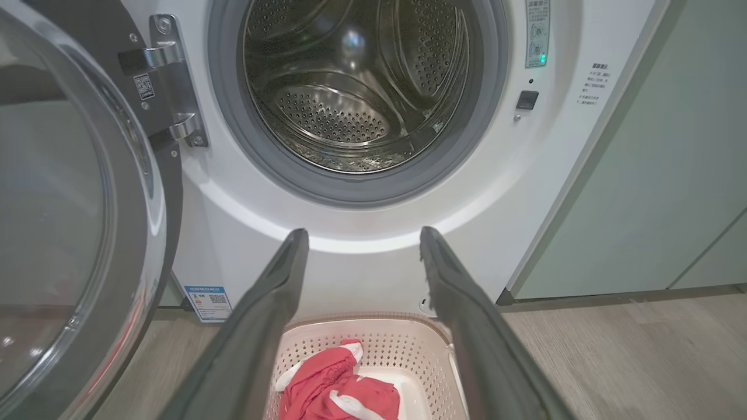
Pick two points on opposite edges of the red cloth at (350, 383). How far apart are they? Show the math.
Real size ≈ 15.8 cm
Edges: (289, 383), (388, 383)
Apparent size = 388 - 289 = 99 px
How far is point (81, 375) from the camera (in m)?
0.172
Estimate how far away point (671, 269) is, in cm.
60.0
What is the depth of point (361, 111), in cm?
73.8
